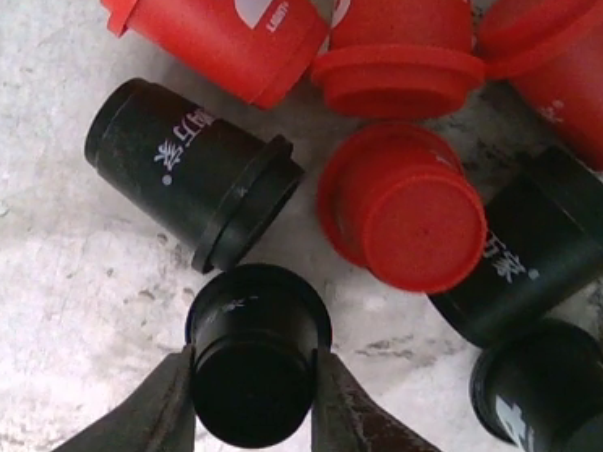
[request] Compute the depth of the spot at (511, 383) in camera coordinates. In m, please. No need to be exact.
[reply] about 0.16 metres
[request] Would you say the spot at (276, 235) lies more than 0.09 metres from where the camera is? Answer yes or no.
[reply] yes
[request] how far is the spot at (284, 250) from the spot at (175, 247) in real life
In m, please. No need to be exact.
[reply] about 0.03 metres
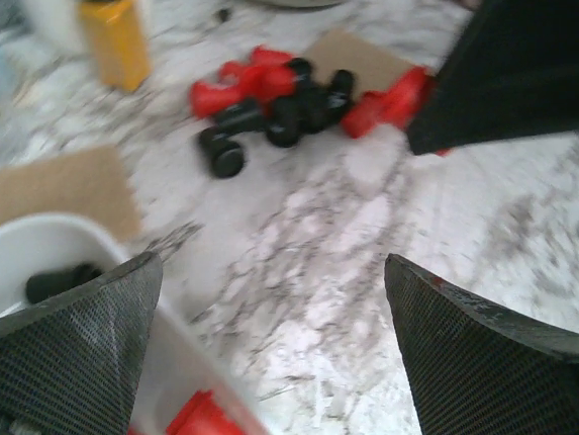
[request] Compute the depth of the spot at (62, 426) in camera coordinates. In m, please. No need to be exact.
[reply] about 0.08 metres
[request] Would you say the spot at (75, 261) lies more than 0.2 metres from where the camera is? Answer yes or no.
[reply] yes
[request] how far is the spot at (372, 256) from the spot at (75, 261) in real life
In m, please. No need to be exact.
[reply] about 0.22 metres
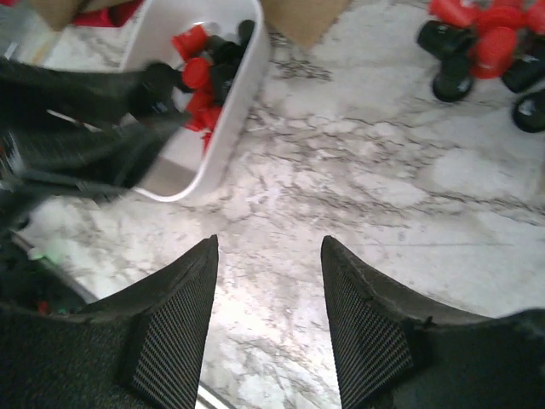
[request] Compute the depth of the spot at (48, 112) in camera coordinates. In m, please. No need to be exact.
[reply] about 0.24 metres
[request] Would you say the spot at (466, 106) lies more than 0.19 metres from where the camera is? Answer yes or no.
[reply] yes
[request] how far is the spot at (39, 227) from the spot at (300, 282) in real life
In m, please. No need to be exact.
[reply] about 0.43 metres
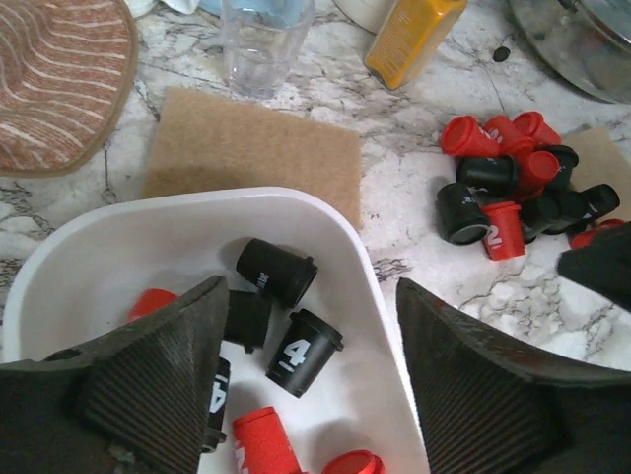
[request] Compute the depth of the spot at (204, 43) in camera coordinates. In m, please. No need to be exact.
[reply] about 0.31 metres
[request] Would you say the spot at (231, 77) lies more than 0.2 metres from where the camera is? Answer yes or no.
[reply] yes
[request] how far is the spot at (354, 63) from the spot at (419, 360) in real life
In m, please. No need to be exact.
[reply] about 0.31 metres
